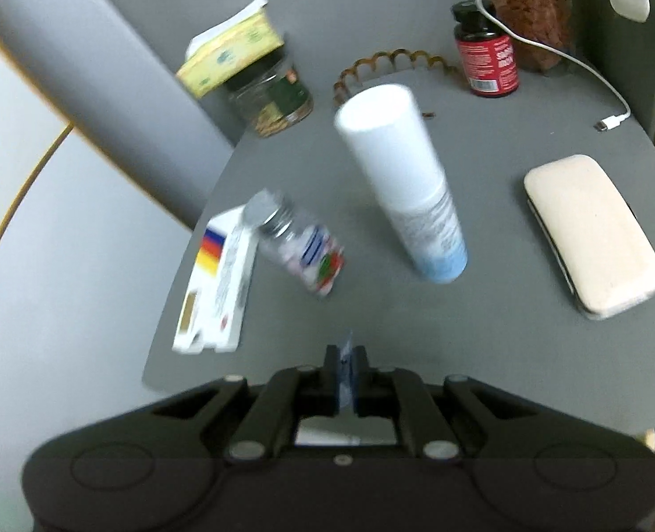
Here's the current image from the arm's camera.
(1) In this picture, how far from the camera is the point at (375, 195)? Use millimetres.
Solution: ~246 millimetres
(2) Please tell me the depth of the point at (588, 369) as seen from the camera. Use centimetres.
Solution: ~11.9 centimetres
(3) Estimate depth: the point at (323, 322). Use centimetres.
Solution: ~21.0 centimetres
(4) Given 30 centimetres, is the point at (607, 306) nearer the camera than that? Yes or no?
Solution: Yes
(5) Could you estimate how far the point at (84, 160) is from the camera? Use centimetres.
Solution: ~31.7 centimetres
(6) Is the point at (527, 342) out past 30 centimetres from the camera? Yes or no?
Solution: No
